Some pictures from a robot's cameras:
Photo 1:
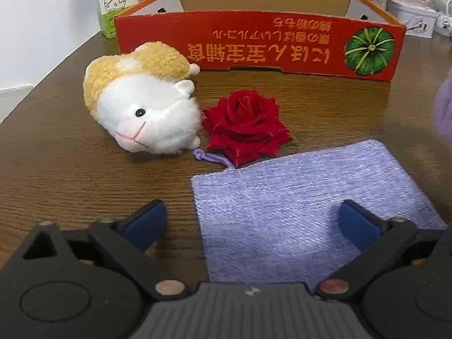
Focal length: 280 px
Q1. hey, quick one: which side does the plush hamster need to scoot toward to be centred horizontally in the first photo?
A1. right

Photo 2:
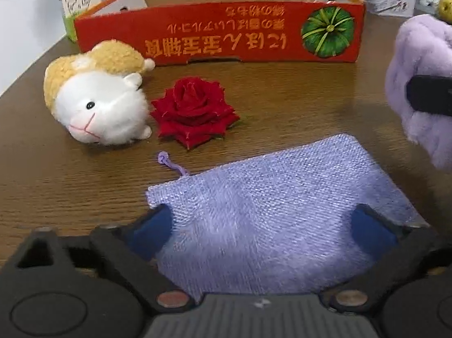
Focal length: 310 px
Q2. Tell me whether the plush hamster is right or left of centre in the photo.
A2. left

